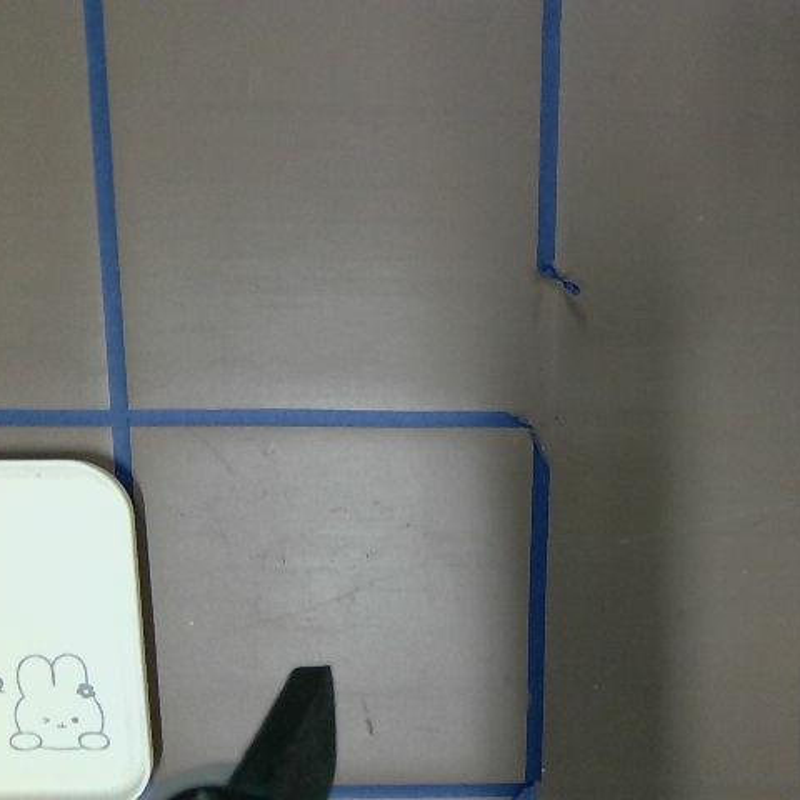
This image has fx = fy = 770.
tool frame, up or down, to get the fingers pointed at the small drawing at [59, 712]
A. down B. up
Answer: A.
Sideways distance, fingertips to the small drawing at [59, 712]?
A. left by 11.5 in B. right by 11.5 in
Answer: A.
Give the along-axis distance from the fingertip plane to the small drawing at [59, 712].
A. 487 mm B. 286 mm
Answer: B.
